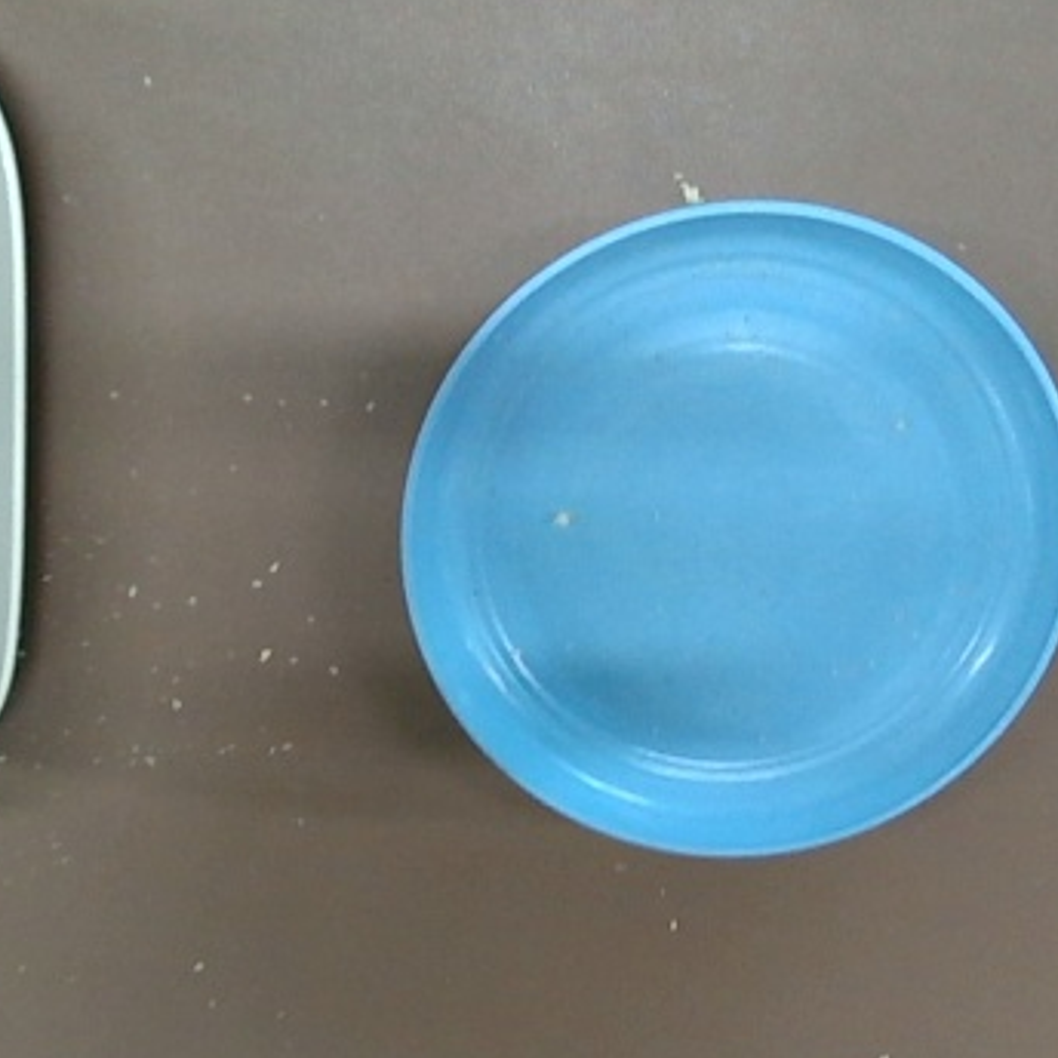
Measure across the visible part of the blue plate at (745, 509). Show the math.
True span: about 19.6 cm
Edges: (742, 204), (742, 853)
Span in the image = 853 - 204 = 649 px
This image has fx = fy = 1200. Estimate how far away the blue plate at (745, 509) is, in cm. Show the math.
Distance = focal length * true span / span in the image = 1200 * 19.6 / 649 = 36.2 cm
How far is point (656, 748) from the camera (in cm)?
38.9
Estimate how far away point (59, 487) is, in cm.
37.2
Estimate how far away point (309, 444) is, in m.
0.366
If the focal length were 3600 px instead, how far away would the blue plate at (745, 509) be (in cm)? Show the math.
Distance = focal length * true span / span in the image = 3600 * 19.6 / 649 = 108.7 cm
